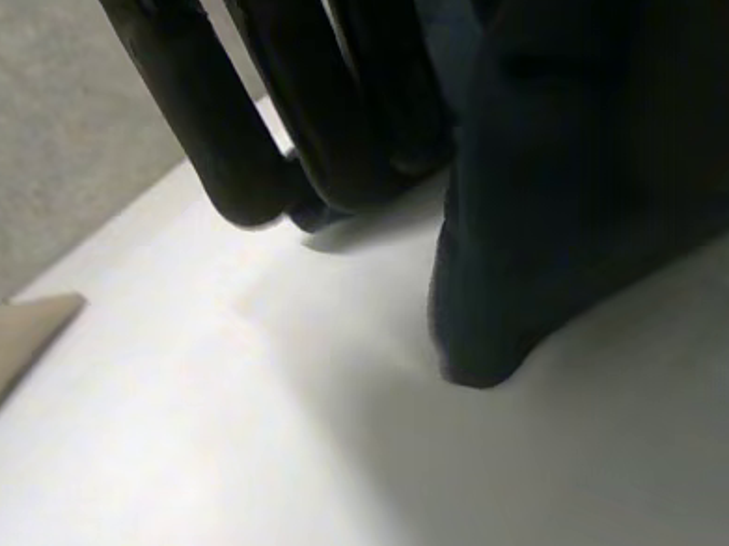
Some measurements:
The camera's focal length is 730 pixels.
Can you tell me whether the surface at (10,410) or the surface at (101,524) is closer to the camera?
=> surface at (101,524)
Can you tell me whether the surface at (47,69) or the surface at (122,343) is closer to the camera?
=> surface at (122,343)
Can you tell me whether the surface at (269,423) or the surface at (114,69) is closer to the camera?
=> surface at (269,423)
